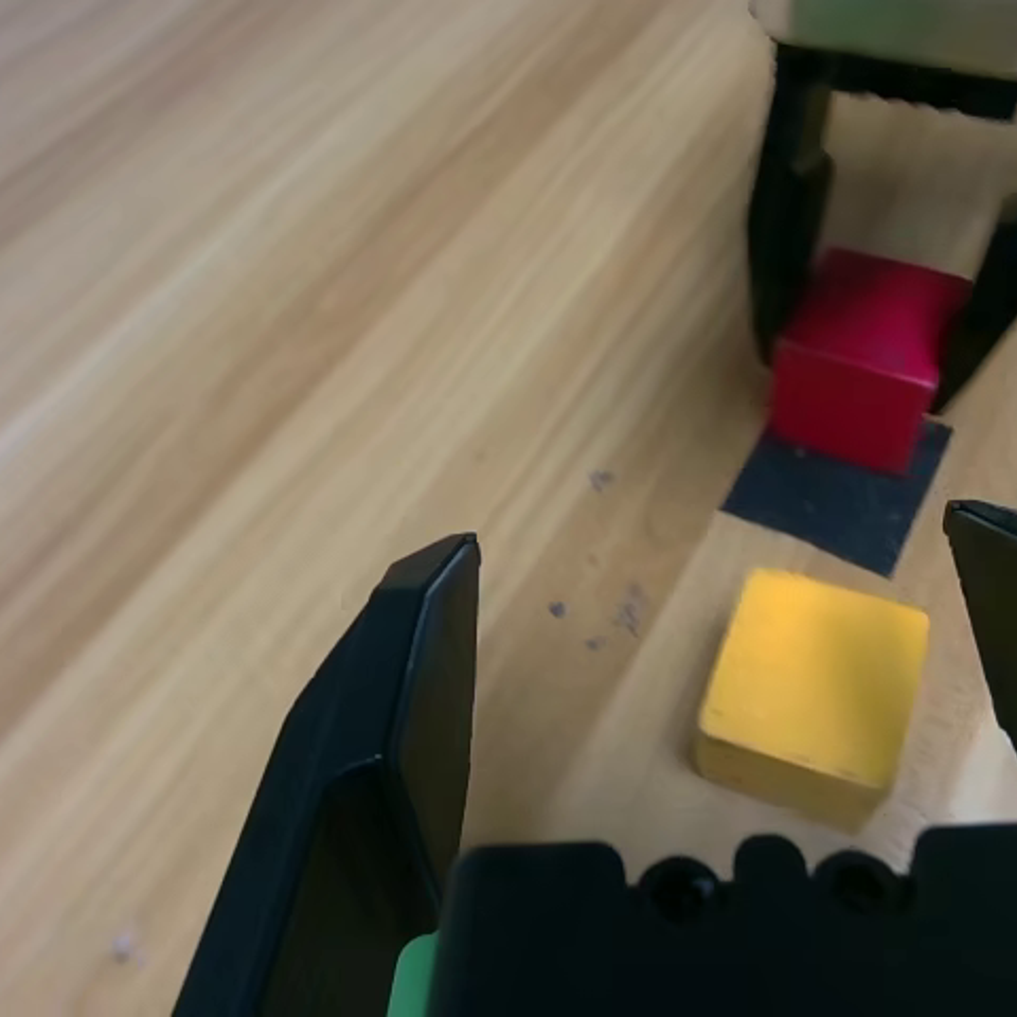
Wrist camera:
The red block located at 854,359 is at a depth of 205 mm.
The estimated width of the red block located at 854,359 is 39 mm.
Measured from the camera, the yellow block located at 808,704 is 162 mm away.
The span of the yellow block located at 808,704 from edge to edge is 37 mm.
